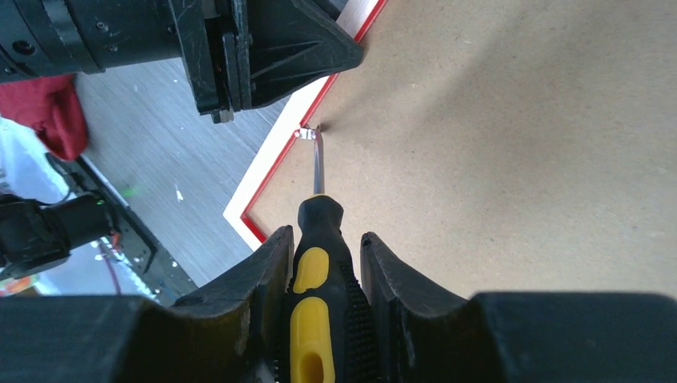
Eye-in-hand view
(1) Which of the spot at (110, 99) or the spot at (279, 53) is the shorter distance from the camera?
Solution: Measured from the camera, the closer of the spot at (110, 99) and the spot at (279, 53) is the spot at (279, 53).
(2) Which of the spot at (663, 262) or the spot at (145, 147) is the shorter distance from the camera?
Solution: Measured from the camera, the closer of the spot at (663, 262) and the spot at (145, 147) is the spot at (663, 262).
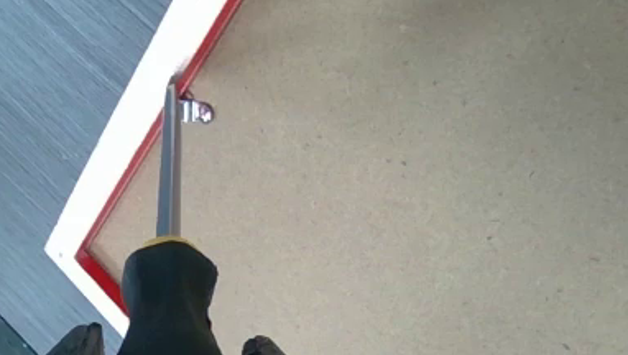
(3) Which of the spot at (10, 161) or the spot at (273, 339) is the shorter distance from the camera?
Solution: Measured from the camera, the closer of the spot at (10, 161) and the spot at (273, 339) is the spot at (273, 339).
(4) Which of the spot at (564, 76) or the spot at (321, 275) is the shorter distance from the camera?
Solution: Measured from the camera, the closer of the spot at (564, 76) and the spot at (321, 275) is the spot at (564, 76).
